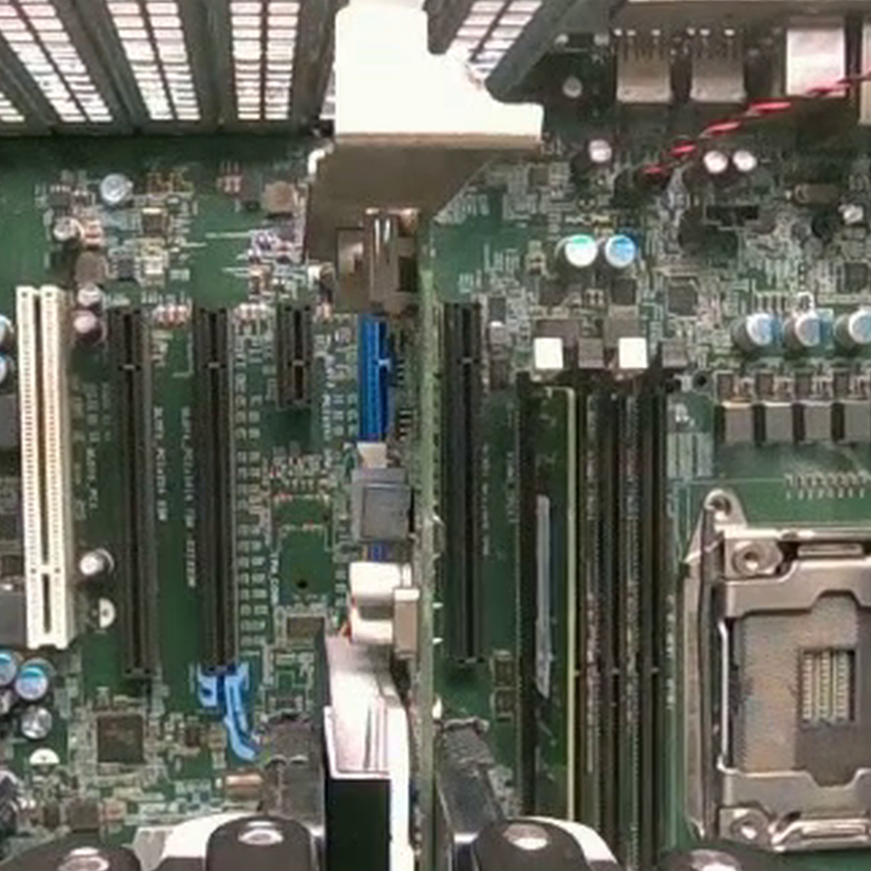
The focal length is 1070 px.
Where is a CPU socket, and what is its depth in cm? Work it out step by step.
Location: (829, 691)
Edges: (822, 528), (829, 847)
Size in pixels = √((829 − 822)² + (847 − 528)²) = 319 px
Actual size ≈ 8.3 cm
Distance = focal length × actual size / size in pixels = 1070 × 8.3 / 319 = 27.8 cm
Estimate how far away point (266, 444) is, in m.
0.266
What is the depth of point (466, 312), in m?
0.259
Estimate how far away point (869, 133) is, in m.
0.251
